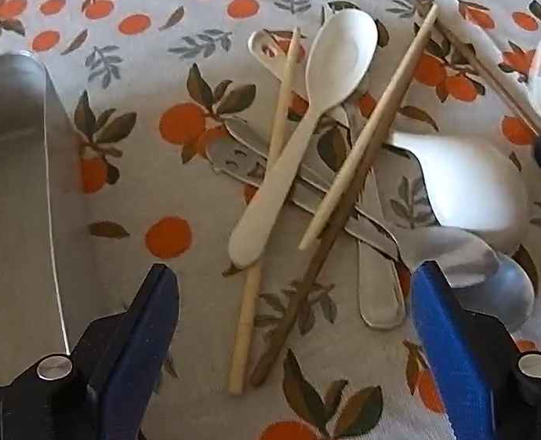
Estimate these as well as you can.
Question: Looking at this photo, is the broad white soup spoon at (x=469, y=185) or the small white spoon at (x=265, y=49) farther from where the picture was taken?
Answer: The small white spoon

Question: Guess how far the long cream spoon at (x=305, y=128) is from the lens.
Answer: 231 millimetres

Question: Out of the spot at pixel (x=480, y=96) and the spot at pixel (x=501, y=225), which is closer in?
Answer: The spot at pixel (x=501, y=225)

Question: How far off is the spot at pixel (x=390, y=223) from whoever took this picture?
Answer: 209 millimetres

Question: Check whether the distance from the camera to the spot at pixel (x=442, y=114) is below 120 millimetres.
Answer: No

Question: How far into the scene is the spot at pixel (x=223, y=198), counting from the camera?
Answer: 221 millimetres

